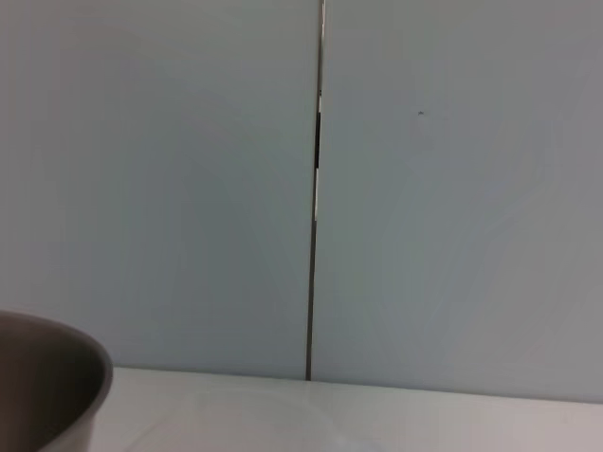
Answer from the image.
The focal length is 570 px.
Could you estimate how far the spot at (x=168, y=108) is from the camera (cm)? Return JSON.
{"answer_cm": 44.8}

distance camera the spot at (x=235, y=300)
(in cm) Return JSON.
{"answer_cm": 47.5}

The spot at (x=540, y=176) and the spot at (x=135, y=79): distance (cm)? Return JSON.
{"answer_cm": 31.7}

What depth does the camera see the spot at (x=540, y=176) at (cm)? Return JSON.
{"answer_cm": 43.3}

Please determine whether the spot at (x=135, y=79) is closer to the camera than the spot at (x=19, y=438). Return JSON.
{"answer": false}

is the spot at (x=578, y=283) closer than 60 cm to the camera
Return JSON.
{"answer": true}

